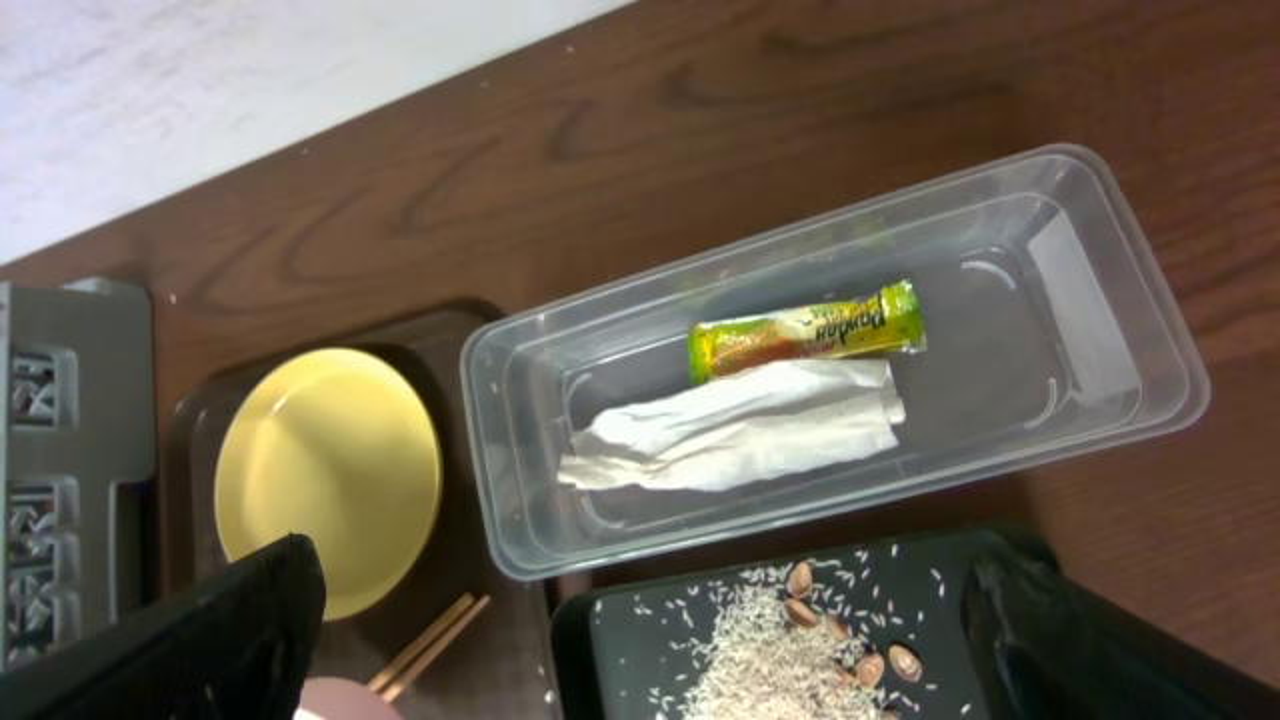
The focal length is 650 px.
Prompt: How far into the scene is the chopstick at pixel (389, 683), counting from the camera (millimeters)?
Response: 429 mm

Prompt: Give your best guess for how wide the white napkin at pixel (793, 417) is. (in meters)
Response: 0.062 m

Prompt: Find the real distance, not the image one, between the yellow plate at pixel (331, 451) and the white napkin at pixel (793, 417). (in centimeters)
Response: 33.2 cm

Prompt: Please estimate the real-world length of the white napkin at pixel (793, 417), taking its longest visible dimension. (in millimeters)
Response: 194 mm

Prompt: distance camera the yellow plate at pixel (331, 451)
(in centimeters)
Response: 47.3 cm

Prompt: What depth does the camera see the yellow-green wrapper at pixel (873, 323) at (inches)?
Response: 14.3 in

